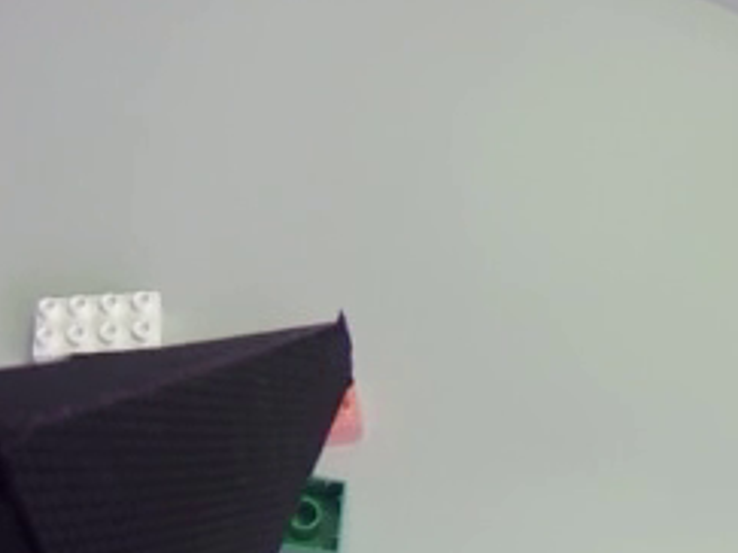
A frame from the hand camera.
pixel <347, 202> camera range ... 388 millimetres
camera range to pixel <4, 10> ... 498 millimetres
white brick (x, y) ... <98, 320>
